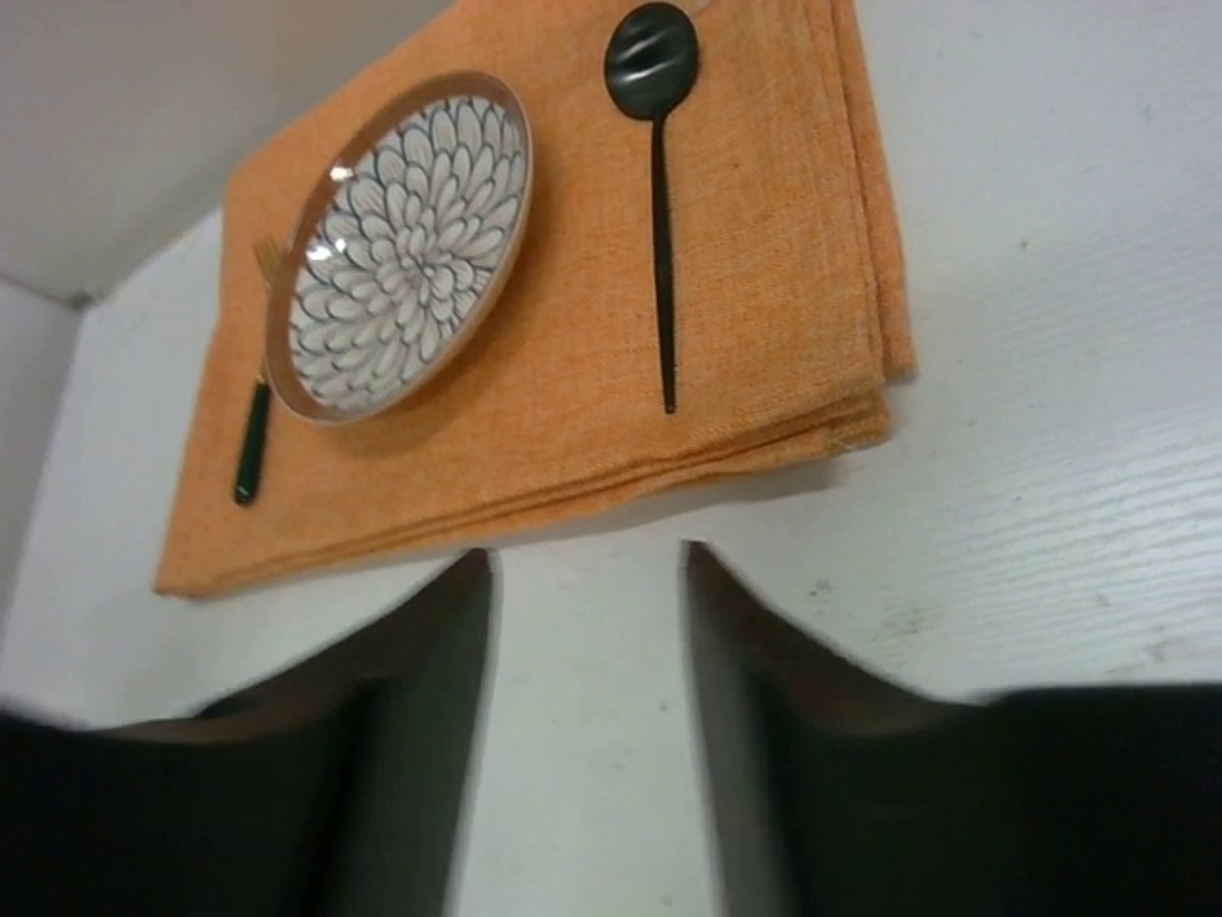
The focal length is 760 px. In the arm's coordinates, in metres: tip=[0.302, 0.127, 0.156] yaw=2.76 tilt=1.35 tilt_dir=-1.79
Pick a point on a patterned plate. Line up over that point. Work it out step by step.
Patterned plate: at (409, 237)
Going straight down, the gripper lands at: (831, 658)
Gap right in the image ≈ -0.205 m
Gap up in the image ≈ 0.255 m
Image right, in the arm's axes = (cos(yaw), sin(yaw)) = (cos(2.76), sin(2.76)) = (-0.928, 0.372)
Image up, in the arm's axes = (-sin(yaw), cos(yaw)) = (-0.372, -0.928)
Move = gap right × image right + gap up × image up = -0.205 × (-0.928, 0.372) + 0.255 × (-0.372, -0.928) = (0.095, -0.313) m
New position = tip + move = (0.302, 0.127) + (0.095, -0.313) = (0.397, -0.186) m
Distance to move = √(0.095² + (-0.313)²) = 0.327 m
Lined up already (within 0.02 m)? 0.327 ≥ 0.02, so no
